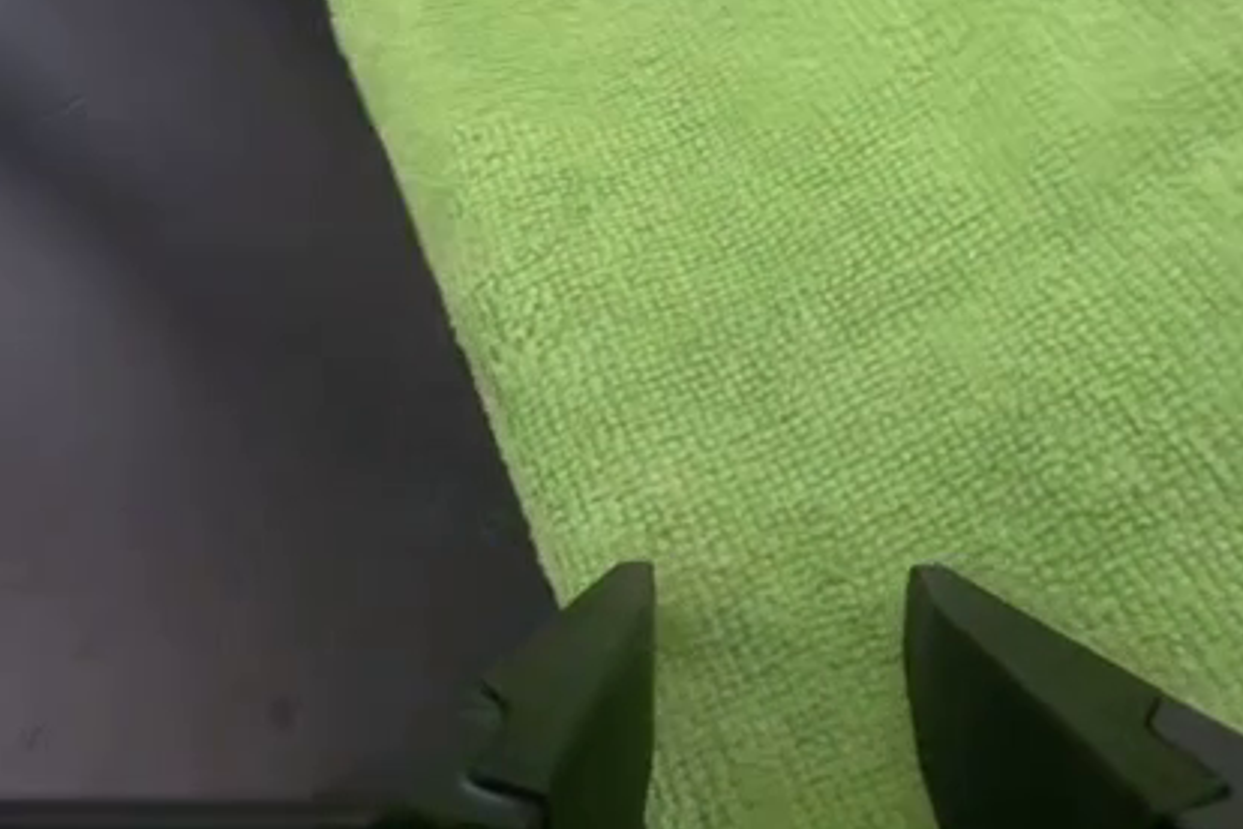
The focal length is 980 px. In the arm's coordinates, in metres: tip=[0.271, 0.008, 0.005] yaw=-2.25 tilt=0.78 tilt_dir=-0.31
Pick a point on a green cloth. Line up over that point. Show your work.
Green cloth: at (1037, 232)
Where the gripper would land: (800, 603)
Error right in the picture ~ 0.031 m
Error up in the picture ~ 0.046 m
Picture right, in the arm's axes = (cos(yaw), sin(yaw)) = (cos(-2.25), sin(-2.25)) = (-0.628, -0.778)
Picture up, in the arm's axes = (-sin(yaw), cos(yaw)) = (0.778, -0.628)
Move = error right * picture right + error up * picture up = 0.031 * (-0.628, -0.778) + 0.046 * (0.778, -0.628) = (0.016, -0.053) m
Target = tip + move = (0.271, 0.008) + (0.016, -0.053) = (0.287, -0.045) m
Distance to move = sqrt(0.016**2 + (-0.053)**2) = 0.055 m
Lined up before moving (within 0.02 m)? 0.055 >= 0.02, so no
